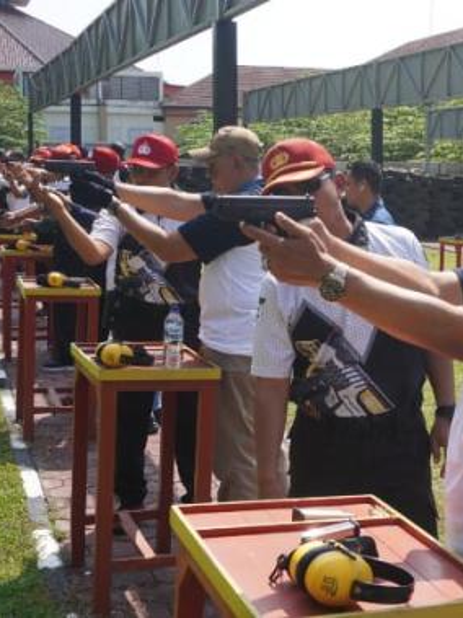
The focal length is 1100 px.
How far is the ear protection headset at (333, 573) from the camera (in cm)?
207.6
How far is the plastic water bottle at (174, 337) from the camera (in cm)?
491.0
